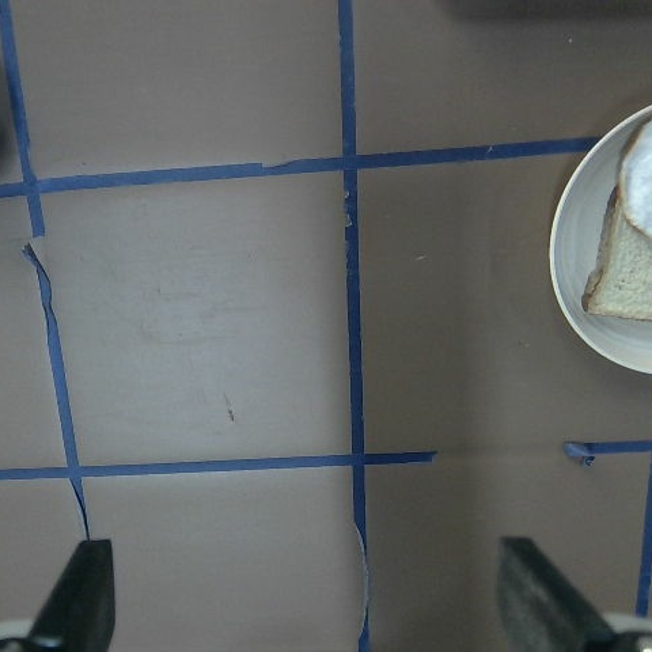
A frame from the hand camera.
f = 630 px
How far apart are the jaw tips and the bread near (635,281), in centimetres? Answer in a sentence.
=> The Euclidean distance from the gripper fingertips to the bread near (635,281) is 40.4 cm.
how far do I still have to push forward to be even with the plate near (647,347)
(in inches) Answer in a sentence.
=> The axial distance from the jaws to the plate near (647,347) is 12.4 in.
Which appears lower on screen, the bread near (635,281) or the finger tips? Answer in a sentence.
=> The finger tips are lower in the image.
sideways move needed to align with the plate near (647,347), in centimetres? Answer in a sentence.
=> Measured left/right from the fingertips, the plate near (647,347) sits 28.1 cm right.
